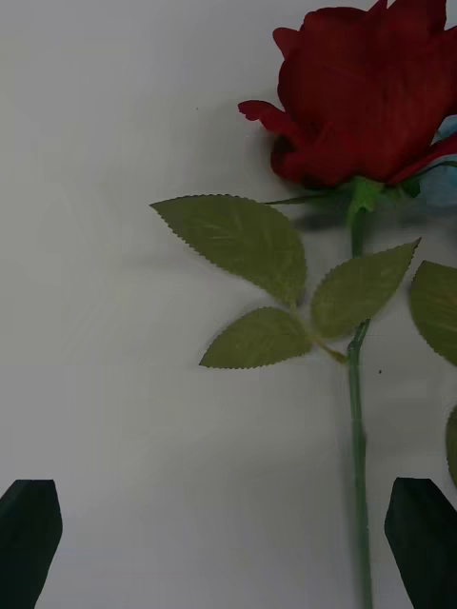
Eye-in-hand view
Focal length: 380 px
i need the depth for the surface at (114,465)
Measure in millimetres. 207 mm
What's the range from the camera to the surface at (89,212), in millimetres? 185 mm
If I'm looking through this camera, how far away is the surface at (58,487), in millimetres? 208 mm
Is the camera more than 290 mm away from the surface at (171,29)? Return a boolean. false
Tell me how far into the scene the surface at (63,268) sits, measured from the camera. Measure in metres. 0.19 m
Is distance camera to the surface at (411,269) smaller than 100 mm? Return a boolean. false
